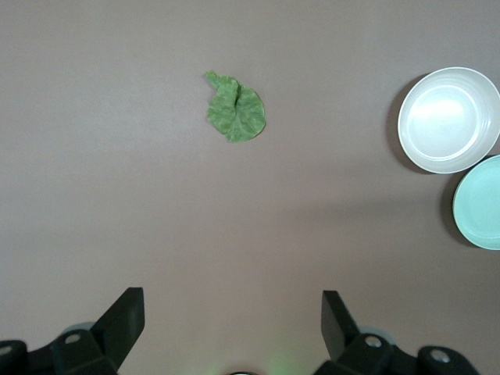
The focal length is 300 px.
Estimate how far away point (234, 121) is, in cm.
60.0
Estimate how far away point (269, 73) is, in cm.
58.5
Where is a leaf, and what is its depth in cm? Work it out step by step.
Location: (235, 112)
Endpoints: (235, 80), (236, 142)
Size in pixels = √((236 - 235)² + (142 - 80)²) = 62 px
Actual size ≈ 11.7 cm
Distance = focal length × actual size / size in pixels = 300 × 11.7 / 62 = 56.6 cm
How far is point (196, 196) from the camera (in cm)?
63.1
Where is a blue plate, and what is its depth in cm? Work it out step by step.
Location: (476, 202)
Endpoints: (476, 165), (476, 244)
Size in pixels = 244 - 165 = 79 px
Actual size ≈ 16.5 cm
Distance = focal length × actual size / size in pixels = 300 × 16.5 / 79 = 62.7 cm
